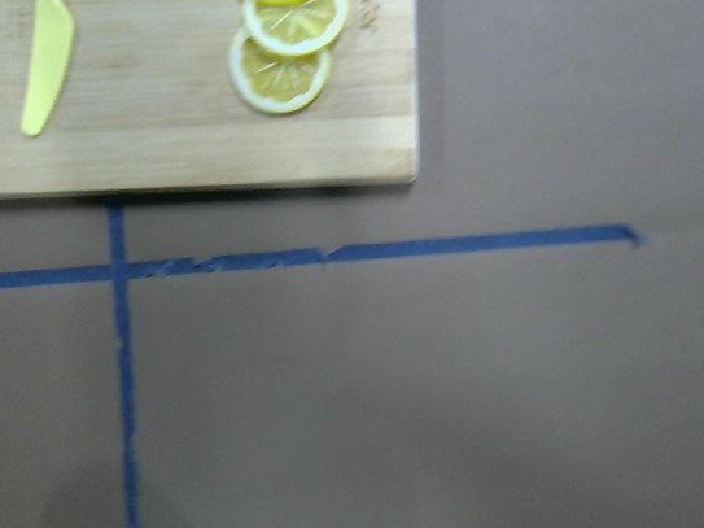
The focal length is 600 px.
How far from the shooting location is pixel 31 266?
14.81 inches

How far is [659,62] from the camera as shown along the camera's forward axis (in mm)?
351

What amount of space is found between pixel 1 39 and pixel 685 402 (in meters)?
0.461

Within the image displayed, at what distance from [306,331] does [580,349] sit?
6.47 inches

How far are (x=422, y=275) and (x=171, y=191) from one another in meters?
0.160

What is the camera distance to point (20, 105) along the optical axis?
0.360 m

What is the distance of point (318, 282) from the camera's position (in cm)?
36.5

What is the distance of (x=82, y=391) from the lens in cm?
37.6

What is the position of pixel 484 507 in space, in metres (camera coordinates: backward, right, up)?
(-0.361, 0.080, -0.147)

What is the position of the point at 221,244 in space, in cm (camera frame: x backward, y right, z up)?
(-36.9, -8.0, 1.2)

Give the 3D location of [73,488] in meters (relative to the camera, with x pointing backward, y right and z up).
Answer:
(-0.377, -0.174, -0.140)

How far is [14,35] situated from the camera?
359mm

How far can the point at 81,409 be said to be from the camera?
1.233ft

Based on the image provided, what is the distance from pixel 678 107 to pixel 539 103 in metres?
0.081

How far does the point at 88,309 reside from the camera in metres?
0.374

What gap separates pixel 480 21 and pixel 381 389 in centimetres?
22.9

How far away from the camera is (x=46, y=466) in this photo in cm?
37.8

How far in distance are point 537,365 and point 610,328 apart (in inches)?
1.89
